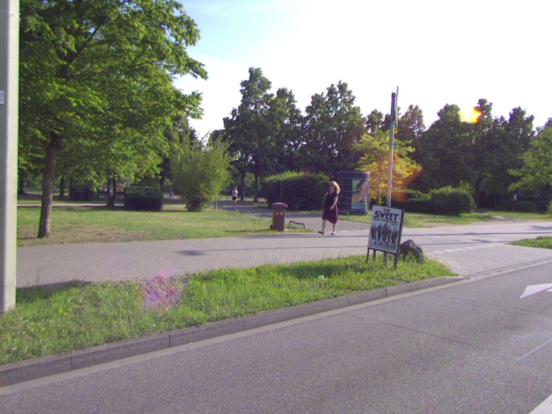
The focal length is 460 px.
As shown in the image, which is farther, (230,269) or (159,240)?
(159,240)

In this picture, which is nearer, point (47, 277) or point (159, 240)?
point (47, 277)

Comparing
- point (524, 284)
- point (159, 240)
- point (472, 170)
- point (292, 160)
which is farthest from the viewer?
point (472, 170)

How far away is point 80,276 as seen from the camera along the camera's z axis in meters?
6.50

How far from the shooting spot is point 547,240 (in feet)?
54.9

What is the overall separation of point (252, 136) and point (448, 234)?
30499 mm

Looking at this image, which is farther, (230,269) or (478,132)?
(478,132)

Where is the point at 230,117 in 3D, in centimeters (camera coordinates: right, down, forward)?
(-490, -913, 4771)

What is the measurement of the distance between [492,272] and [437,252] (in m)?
2.11

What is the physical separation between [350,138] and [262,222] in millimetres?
33156

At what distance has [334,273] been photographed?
8.06m

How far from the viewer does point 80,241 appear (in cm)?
1015

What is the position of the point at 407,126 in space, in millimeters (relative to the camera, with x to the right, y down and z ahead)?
(15406, -9113, 55130)

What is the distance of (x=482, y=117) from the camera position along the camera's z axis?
5642 cm

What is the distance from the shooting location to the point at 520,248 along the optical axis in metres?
14.5

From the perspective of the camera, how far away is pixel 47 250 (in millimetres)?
8562

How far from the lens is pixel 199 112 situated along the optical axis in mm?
13284

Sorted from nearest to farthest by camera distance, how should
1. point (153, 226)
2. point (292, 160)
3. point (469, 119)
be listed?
point (153, 226) → point (292, 160) → point (469, 119)

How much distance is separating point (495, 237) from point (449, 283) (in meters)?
9.65

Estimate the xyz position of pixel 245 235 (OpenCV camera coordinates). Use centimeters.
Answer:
(-89, 78, 1309)

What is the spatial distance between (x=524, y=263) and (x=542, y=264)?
0.38 metres

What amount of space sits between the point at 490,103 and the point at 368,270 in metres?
56.5

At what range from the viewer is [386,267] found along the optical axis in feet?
29.2
